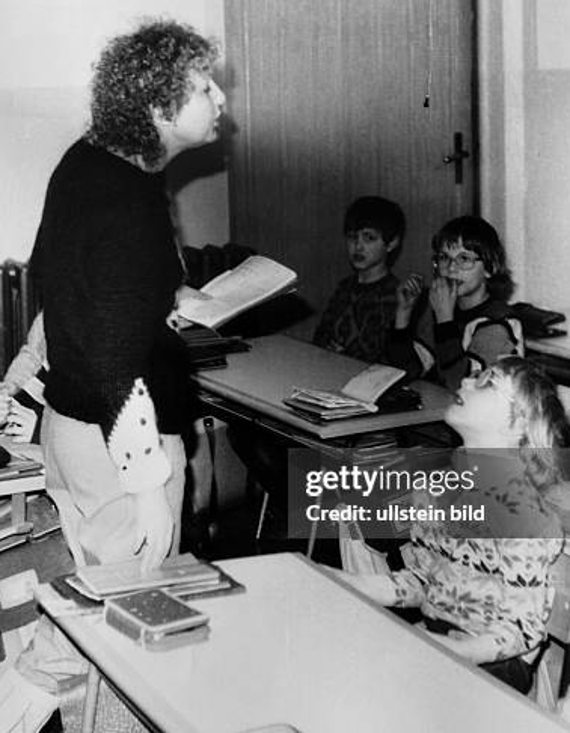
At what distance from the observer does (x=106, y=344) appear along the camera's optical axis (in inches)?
80.9

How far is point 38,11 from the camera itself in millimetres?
4708

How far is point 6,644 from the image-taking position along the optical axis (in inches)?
103

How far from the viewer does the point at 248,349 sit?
3.80 metres

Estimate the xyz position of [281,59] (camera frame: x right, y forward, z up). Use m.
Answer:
(-0.02, 5.18, 1.30)

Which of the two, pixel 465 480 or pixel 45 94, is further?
pixel 45 94

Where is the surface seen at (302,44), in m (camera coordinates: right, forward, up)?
(0.07, 5.18, 1.36)

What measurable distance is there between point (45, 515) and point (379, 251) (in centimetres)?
147

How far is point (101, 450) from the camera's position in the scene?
2221 mm

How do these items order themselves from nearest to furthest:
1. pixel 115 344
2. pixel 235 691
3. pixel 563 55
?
pixel 235 691 → pixel 115 344 → pixel 563 55

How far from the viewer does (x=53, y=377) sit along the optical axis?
2.20m

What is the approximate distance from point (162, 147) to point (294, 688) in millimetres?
1042

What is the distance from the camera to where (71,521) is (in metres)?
2.36

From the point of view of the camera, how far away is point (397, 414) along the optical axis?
9.56 ft

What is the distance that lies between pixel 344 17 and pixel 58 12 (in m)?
1.19

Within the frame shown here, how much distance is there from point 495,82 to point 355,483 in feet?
8.33

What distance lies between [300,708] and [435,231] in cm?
377

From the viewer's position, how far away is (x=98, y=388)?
2.11 meters

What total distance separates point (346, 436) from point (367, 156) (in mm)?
2517

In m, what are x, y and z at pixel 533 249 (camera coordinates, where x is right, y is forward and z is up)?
(0.99, 4.89, 0.47)

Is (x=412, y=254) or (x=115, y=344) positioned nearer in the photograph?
(x=115, y=344)

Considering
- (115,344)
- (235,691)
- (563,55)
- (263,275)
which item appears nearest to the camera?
(235,691)

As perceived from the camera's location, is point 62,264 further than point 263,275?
No
